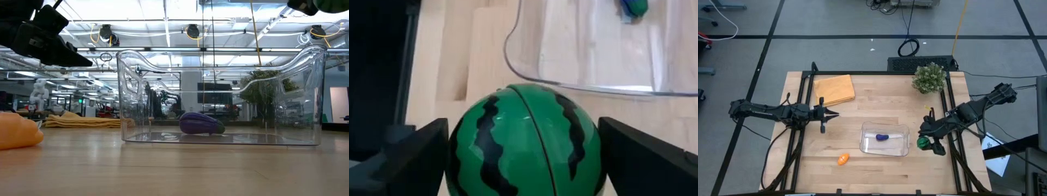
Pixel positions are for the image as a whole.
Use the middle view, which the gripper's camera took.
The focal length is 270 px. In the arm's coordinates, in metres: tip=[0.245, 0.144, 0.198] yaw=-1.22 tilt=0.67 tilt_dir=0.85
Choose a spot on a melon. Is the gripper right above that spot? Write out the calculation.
Melon: pixel (526, 155)
Spot straight below the gripper: (520, 127)
Error right in the image: about 0.009 m
Error up in the image: about -0.010 m
Image right, in the arm's axes = (cos(yaw), sin(yaw)) = (cos(-1.22), sin(-1.22)) = (0.344, -0.939)
Image up, in the arm's axes = (-sin(yaw), cos(yaw)) = (0.939, 0.344)
Move = error right * image right + error up * image up = 0.009 * (0.344, -0.939) + (-0.010) * (0.939, 0.344) = (-0.006, -0.012) m
Goal = tip + move = (0.245, 0.144) + (-0.006, -0.012) = (0.239, 0.132) m
Distance to move = sqrt((-0.006)^2 + (-0.012)^2) = 0.013 m
Lined up (within 0.02 m)? 0.013 < 0.02, so yes
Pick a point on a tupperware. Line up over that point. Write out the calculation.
Tupperware: pixel (618, 26)
Spot straight below the gripper: (520, 127)
Error right in the image: about 0.058 m
Error up in the image: about 0.109 m
Image right, in the arm's axes = (cos(yaw), sin(yaw)) = (cos(-1.22), sin(-1.22)) = (0.344, -0.939)
Image up, in the arm's axes = (-sin(yaw), cos(yaw)) = (0.939, 0.344)
Move = error right * image right + error up * image up = 0.058 * (0.344, -0.939) + 0.109 * (0.939, 0.344) = (0.122, -0.017) m
Goal = tip + move = (0.245, 0.144) + (0.122, -0.017) = (0.367, 0.127) m
Distance to move = sqrt(0.122^2 + (-0.017)^2) = 0.123 m
Lined up before moving (within 0.02 m)? 0.123 >= 0.02, so no
